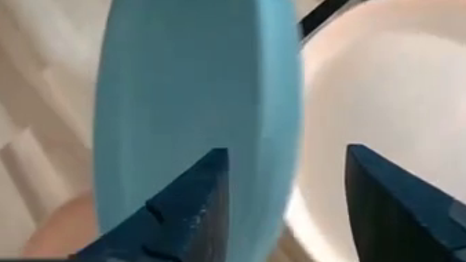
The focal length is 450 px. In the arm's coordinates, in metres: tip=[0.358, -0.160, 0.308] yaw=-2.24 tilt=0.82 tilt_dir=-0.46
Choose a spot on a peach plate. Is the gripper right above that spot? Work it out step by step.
Peach plate: at (459, 116)
Where the gripper would land: (327, 238)
Error right in the image: about 0.084 m
Error up in the image: about 0.070 m
Image right, in the arm's axes = (cos(yaw), sin(yaw)) = (cos(-2.24), sin(-2.24)) = (-0.620, -0.784)
Image up, in the arm's axes = (-sin(yaw), cos(yaw)) = (0.784, -0.620)
Move = error right * image right + error up * image up = 0.084 * (-0.620, -0.784) + 0.070 * (0.784, -0.620) = (0.003, -0.109) m
Goal = tip + move = (0.358, -0.160) + (0.003, -0.109) = (0.361, -0.269) m
Length of the move = sqrt(0.003^2 + (-0.109)^2) = 0.109 m
Lined up (within 0.02 m)? 0.109 >= 0.02, so no
